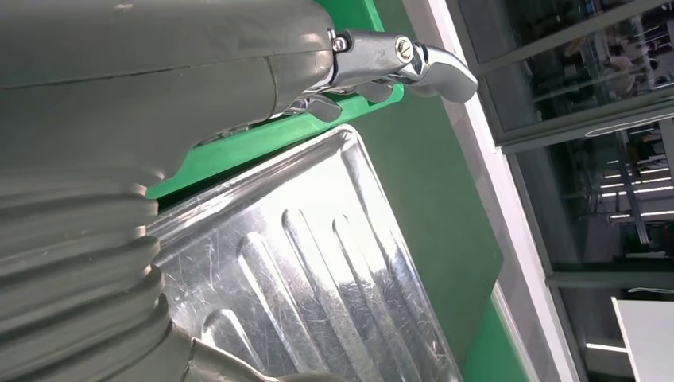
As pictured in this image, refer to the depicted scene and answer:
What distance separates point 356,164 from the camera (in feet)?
1.02

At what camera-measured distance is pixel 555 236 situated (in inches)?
125.64

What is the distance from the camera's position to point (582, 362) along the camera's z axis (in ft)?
11.21

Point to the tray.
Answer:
[318,295]
